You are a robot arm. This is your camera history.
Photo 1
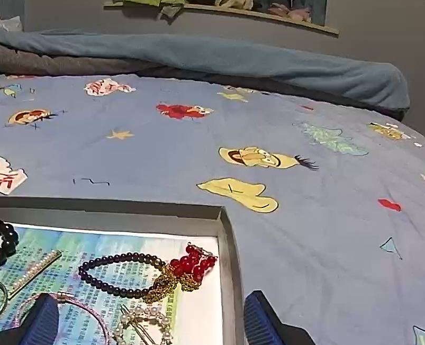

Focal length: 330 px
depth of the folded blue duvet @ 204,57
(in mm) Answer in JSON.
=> {"answer_mm": 1089}
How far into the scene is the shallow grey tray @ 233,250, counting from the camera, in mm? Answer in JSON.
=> {"answer_mm": 244}
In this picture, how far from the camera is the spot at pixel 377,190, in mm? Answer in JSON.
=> {"answer_mm": 465}
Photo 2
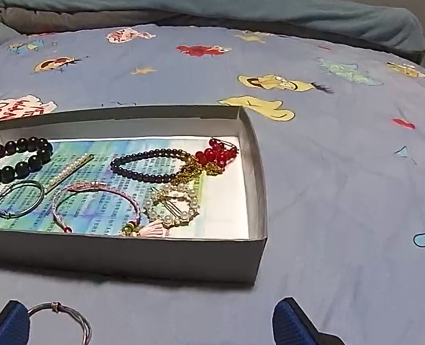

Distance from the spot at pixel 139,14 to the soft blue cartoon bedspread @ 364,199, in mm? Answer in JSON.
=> {"answer_mm": 1059}
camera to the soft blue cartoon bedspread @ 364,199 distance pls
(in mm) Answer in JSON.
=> {"answer_mm": 257}
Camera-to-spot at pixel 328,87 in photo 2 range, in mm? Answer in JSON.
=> {"answer_mm": 537}
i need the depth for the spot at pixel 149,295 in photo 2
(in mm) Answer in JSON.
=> {"answer_mm": 169}
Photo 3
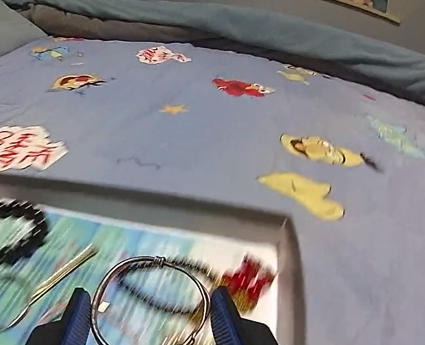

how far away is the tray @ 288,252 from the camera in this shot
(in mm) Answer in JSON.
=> {"answer_mm": 233}
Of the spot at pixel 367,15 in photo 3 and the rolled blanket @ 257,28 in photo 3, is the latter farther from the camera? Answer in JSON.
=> {"answer": false}
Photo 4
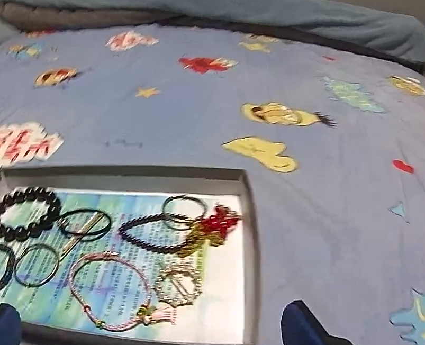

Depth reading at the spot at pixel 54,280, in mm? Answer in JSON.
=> {"answer_mm": 250}
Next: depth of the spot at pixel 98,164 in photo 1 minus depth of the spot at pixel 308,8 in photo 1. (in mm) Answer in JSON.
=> {"answer_mm": -1669}
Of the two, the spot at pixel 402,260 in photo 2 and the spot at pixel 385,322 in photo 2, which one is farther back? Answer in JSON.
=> {"answer": "spot at pixel 402,260 in photo 2"}
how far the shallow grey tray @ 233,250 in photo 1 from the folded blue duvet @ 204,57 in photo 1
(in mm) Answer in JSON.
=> {"answer_mm": 963}
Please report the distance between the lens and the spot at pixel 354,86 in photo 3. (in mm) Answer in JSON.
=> {"answer_mm": 908}
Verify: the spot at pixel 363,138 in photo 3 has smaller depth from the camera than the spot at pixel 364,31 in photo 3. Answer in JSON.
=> {"answer": true}
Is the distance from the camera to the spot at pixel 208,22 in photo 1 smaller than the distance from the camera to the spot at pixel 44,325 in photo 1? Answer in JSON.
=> {"answer": false}
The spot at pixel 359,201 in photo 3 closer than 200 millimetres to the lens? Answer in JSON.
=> {"answer": false}
